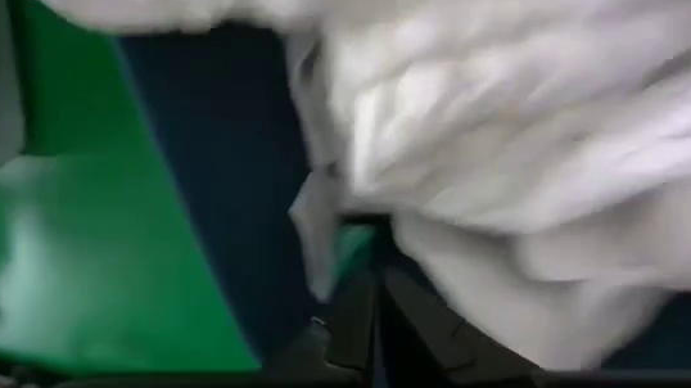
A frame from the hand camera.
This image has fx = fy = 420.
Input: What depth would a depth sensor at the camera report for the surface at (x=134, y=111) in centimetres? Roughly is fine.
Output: Along the camera's viewing axis, the surface at (x=134, y=111) is 25 cm out.
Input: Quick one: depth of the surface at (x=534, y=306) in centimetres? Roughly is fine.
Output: In this image, the depth of the surface at (x=534, y=306) is roughly 18 cm.
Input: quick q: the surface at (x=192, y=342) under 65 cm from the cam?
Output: yes
